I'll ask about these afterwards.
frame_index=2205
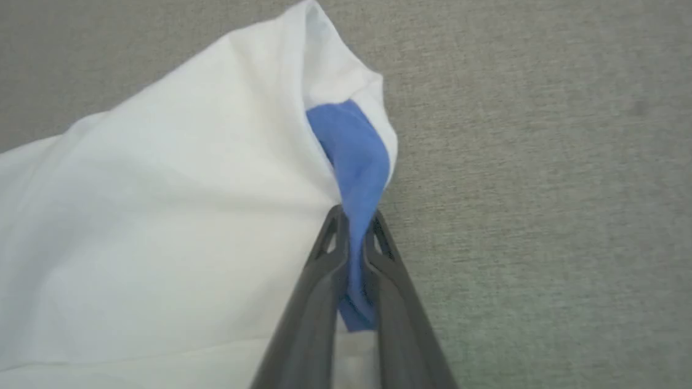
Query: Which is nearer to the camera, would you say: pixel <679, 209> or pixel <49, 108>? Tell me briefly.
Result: It's pixel <679, 209>.
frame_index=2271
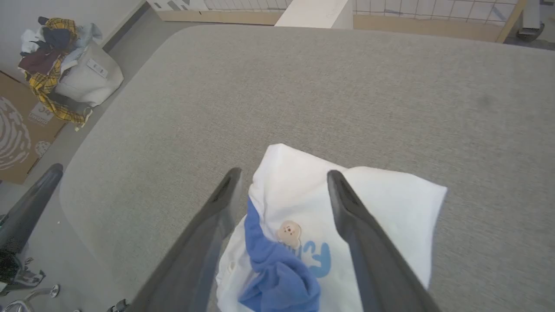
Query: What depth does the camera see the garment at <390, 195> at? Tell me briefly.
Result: Maybe 0.15 m.
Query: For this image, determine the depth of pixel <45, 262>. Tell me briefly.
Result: Maybe 0.90 m.
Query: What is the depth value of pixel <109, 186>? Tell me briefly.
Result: Around 0.35 m.
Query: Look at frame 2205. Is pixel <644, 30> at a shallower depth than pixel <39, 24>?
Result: Yes.
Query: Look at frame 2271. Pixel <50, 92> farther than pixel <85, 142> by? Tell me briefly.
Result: My estimate is 0.65 m.
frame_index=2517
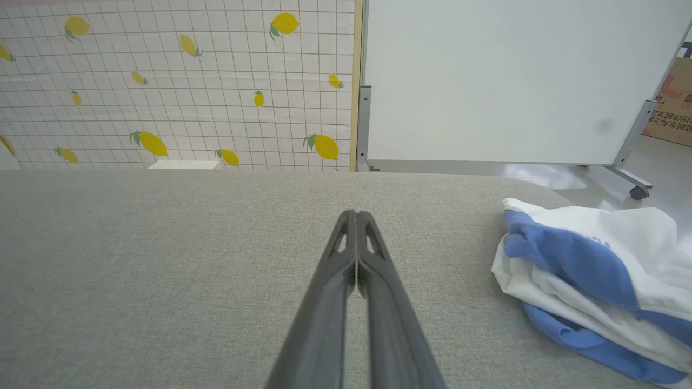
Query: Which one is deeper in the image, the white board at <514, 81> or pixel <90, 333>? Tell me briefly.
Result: The white board at <514, 81>, by depth.
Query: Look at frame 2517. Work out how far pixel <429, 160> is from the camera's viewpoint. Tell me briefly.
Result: Pixel <429, 160> sits about 1.14 m away.
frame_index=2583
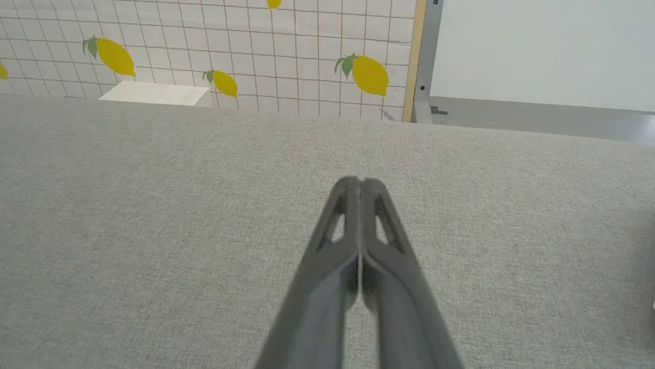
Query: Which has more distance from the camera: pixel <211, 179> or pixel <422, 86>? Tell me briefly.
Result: I think pixel <422, 86>.
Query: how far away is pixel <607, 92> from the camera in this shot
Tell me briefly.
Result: Pixel <607, 92> sits about 1.00 m away.
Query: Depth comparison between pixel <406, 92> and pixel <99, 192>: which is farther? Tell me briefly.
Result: Pixel <406, 92> is deeper.
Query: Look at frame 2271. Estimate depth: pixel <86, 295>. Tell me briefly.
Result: Somewhere near 0.75 m.
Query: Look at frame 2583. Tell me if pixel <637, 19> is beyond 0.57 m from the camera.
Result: Yes.
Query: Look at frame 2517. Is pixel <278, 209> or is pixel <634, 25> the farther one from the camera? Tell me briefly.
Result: Looks like pixel <634, 25>.
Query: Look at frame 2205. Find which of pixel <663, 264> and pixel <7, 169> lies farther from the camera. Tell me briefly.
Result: Pixel <7, 169> is farther.
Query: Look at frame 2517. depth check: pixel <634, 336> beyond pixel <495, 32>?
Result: No.
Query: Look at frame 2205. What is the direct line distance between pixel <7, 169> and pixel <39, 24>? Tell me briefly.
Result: About 0.11 m.
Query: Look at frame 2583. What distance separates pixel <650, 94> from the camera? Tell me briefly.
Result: I'd say 0.99 m.
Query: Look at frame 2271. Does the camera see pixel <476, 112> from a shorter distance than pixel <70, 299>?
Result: Yes.
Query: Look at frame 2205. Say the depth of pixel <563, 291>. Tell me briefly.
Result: The camera is 0.11 m from pixel <563, 291>.
